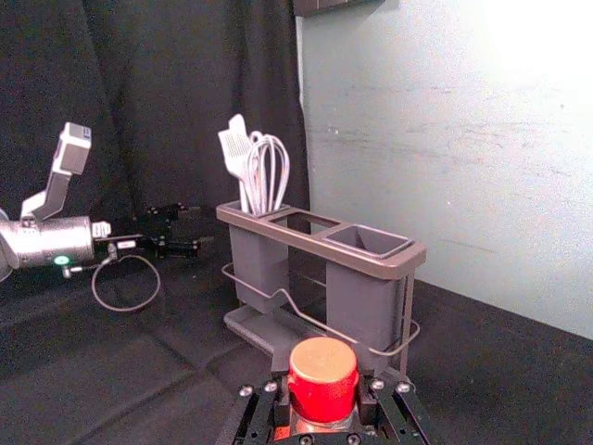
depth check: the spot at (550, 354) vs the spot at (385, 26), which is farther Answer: The spot at (385, 26) is the farther one.
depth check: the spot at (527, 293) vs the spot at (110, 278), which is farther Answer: The spot at (527, 293) is the farther one.
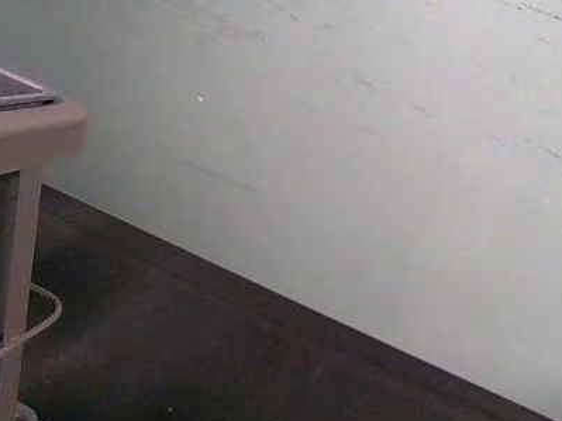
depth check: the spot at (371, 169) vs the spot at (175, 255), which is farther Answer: The spot at (371, 169) is the farther one.
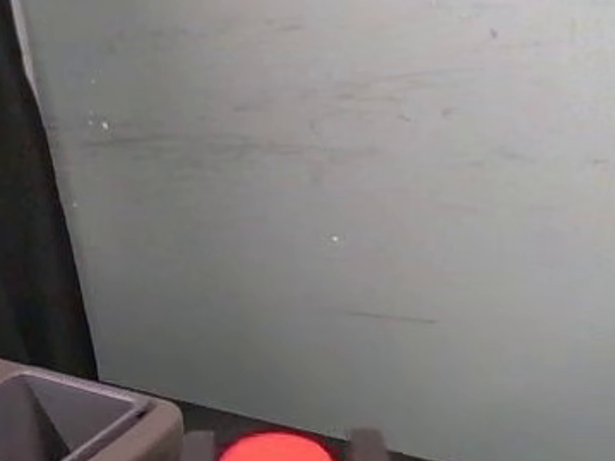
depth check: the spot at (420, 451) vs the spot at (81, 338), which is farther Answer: The spot at (81, 338) is the farther one.
